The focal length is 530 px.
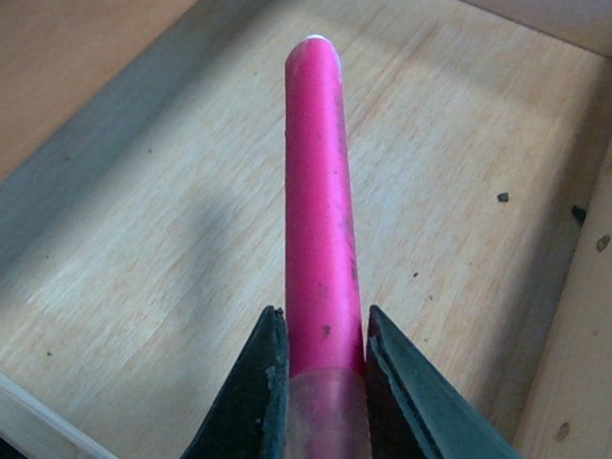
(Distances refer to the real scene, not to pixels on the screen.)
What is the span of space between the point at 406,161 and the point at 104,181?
0.520 feet

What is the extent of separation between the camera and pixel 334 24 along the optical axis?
1.119 ft

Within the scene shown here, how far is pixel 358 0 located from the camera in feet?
1.17

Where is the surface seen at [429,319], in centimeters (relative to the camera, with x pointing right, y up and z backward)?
(5.5, -4.1, -24.5)

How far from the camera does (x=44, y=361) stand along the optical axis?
0.21 m

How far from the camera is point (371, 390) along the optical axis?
8.7 cm

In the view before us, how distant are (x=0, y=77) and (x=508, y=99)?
0.943ft

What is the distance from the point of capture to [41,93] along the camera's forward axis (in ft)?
0.40

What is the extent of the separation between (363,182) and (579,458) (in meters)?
0.16

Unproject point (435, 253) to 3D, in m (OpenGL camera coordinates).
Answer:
(0.062, -0.012, -0.263)

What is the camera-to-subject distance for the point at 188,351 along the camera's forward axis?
22.3 centimetres

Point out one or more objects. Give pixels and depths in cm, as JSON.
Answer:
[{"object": "marker", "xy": [317, 220], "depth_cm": 11.2}]

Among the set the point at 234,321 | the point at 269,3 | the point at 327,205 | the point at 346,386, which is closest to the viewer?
the point at 346,386

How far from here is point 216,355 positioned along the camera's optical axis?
22.4 centimetres

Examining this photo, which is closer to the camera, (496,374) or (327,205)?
(327,205)

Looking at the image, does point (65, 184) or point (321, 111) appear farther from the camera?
point (65, 184)

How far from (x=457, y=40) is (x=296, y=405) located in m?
0.31

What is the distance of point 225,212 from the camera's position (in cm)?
26.1
